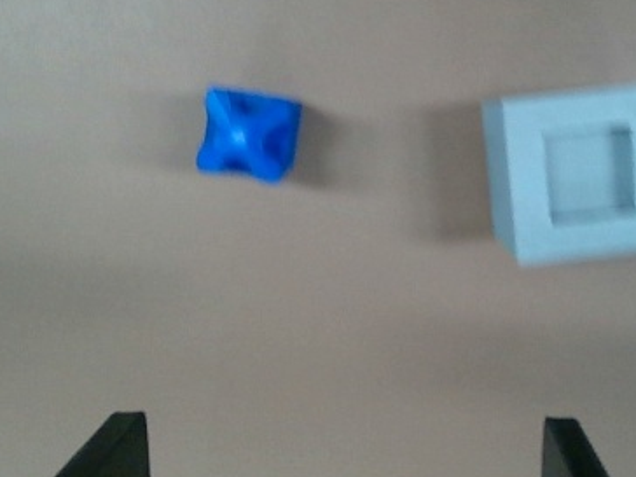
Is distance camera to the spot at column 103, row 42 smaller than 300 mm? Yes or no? no
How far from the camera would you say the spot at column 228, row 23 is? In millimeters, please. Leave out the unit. 427
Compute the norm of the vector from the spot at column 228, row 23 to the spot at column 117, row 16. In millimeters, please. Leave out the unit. 69
